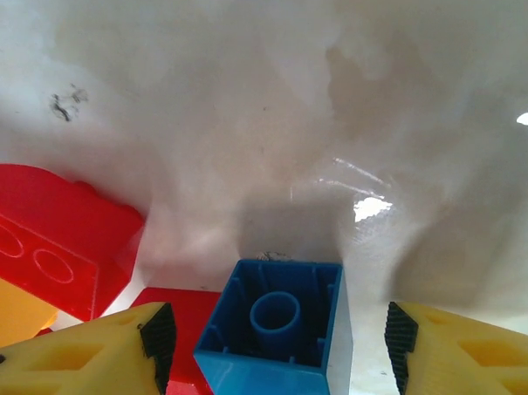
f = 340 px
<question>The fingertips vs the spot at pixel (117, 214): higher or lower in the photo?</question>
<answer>Lower.</answer>
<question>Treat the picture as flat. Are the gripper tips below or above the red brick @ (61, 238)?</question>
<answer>Below.</answer>
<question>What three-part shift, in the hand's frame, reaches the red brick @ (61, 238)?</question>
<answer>Left by 5.6 centimetres, then up by 2.4 centimetres, then forward by 0.4 centimetres.</answer>
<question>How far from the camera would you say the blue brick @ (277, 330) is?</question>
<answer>~8.6 centimetres.</answer>
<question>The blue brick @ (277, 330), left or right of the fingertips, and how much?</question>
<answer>Left by 0.1 centimetres.</answer>
